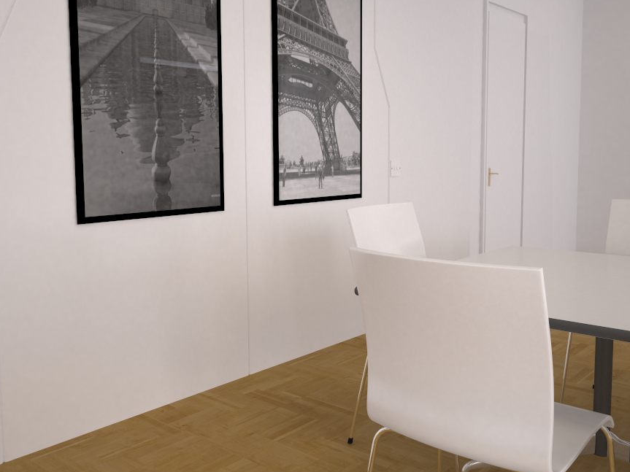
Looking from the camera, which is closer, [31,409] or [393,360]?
[393,360]

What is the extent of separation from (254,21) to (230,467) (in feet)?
6.92

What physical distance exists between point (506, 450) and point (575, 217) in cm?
664

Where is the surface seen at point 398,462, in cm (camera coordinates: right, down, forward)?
(31, 85, 246)

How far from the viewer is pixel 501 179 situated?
5.89 metres

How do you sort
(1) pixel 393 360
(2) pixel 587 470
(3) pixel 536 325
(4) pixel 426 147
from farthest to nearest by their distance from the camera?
(4) pixel 426 147 → (2) pixel 587 470 → (1) pixel 393 360 → (3) pixel 536 325

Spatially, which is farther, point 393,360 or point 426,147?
point 426,147

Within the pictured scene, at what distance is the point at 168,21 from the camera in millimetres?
2823

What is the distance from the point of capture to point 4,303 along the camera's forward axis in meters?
2.39

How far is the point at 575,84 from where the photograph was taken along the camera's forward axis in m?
7.23

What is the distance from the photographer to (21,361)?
8.07 feet

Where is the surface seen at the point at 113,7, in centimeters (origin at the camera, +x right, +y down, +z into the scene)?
(-83, -94, 261)

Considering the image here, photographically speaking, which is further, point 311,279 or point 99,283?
point 311,279

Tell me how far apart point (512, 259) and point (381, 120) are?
5.79ft

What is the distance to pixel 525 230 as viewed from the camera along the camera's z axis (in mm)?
6457

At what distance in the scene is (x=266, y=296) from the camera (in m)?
3.47

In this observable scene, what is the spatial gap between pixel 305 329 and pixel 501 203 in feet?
9.59

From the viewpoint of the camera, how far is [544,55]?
21.4 feet

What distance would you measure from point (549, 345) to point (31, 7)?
7.02 feet

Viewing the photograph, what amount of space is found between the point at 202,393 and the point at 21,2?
6.23 feet

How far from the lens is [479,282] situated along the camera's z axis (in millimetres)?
1352

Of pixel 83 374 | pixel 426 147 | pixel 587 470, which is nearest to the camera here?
pixel 587 470

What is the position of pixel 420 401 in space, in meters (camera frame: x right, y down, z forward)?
(0.25, 0.39, 1.56)
